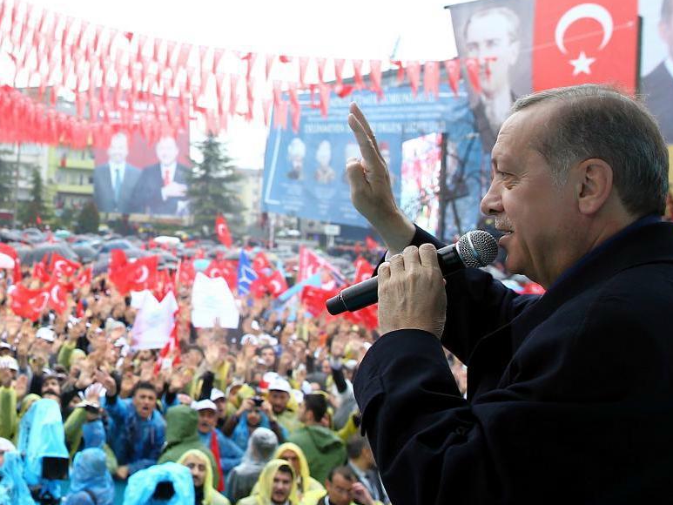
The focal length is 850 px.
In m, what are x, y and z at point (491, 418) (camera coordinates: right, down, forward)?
(0.21, 0.23, 1.18)

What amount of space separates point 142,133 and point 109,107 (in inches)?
69.4

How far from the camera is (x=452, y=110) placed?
17.6m

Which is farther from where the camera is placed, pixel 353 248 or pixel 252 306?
pixel 353 248

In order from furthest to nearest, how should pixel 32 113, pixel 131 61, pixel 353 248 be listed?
pixel 353 248
pixel 32 113
pixel 131 61

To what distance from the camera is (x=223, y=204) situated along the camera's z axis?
3187 centimetres

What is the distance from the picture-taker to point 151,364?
891 cm

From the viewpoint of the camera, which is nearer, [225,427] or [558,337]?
[558,337]

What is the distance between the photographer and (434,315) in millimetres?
1399

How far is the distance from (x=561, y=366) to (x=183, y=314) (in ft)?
39.6

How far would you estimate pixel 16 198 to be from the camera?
33884 mm

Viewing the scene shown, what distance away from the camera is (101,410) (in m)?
7.69

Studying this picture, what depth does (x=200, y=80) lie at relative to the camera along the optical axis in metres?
10.6

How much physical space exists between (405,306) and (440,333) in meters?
0.07

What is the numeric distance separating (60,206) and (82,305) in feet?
73.6

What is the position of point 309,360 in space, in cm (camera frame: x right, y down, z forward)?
(-37, 148, 1162)

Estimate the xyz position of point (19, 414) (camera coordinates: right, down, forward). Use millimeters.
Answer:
(-3112, 1586, 8334)

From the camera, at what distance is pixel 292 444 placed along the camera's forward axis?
641cm

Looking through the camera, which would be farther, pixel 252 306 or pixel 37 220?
pixel 37 220

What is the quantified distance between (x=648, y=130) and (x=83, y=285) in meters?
15.5

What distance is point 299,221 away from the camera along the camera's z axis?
1292 inches

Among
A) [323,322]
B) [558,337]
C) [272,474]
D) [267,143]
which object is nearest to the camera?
[558,337]

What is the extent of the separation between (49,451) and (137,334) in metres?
3.29
